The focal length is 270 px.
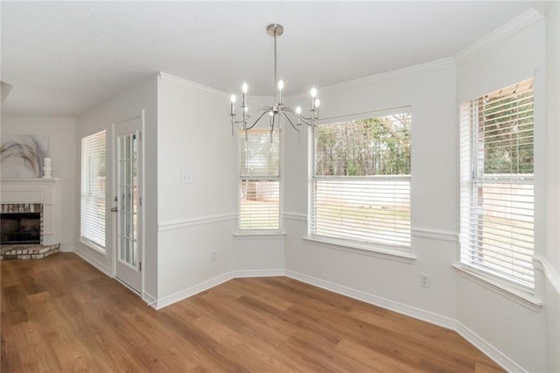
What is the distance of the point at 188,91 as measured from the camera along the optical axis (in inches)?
123

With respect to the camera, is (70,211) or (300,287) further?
(70,211)

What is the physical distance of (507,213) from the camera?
80.1 inches

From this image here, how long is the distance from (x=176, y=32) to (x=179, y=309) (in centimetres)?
259

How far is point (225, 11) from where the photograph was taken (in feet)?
5.83

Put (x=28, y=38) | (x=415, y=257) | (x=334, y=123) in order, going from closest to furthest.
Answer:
(x=28, y=38), (x=415, y=257), (x=334, y=123)

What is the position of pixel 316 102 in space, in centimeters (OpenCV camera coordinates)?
(25, -57, 185)

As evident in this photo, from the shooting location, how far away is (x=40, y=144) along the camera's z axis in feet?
16.4

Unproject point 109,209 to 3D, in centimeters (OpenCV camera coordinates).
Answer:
(-236, 32, 379)

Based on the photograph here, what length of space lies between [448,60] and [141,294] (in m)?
3.98

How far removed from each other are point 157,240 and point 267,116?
2.06 m

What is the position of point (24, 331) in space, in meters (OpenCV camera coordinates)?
(-2.28, 1.30, 2.45)

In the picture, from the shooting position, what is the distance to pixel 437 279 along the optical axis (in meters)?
2.60

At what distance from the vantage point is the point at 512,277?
2008 mm

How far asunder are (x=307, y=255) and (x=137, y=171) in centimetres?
230

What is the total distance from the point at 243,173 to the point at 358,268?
189cm

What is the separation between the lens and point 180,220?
3.08 m

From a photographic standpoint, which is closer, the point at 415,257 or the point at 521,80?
the point at 521,80

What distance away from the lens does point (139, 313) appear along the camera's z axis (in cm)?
279

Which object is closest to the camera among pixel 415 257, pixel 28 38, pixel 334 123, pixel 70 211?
pixel 28 38

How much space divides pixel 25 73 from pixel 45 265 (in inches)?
117

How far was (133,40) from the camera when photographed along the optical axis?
7.12 ft

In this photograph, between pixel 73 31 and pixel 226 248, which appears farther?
pixel 226 248
